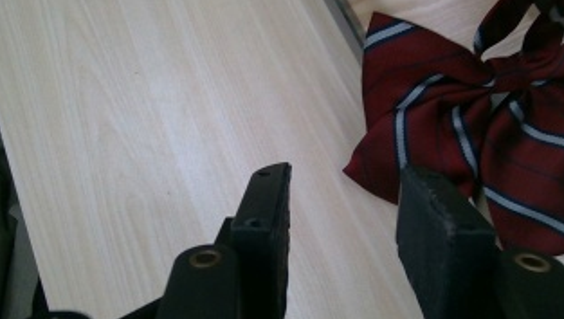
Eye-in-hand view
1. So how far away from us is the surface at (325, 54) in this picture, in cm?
23.4 cm, roughly.
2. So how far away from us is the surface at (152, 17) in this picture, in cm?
26.2 cm, roughly.
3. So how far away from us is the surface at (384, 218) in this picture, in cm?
21.2 cm, roughly.
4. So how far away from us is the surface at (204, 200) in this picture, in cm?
23.4 cm, roughly.
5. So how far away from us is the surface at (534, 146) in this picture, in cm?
19.1 cm, roughly.
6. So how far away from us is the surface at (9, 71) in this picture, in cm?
27.7 cm, roughly.
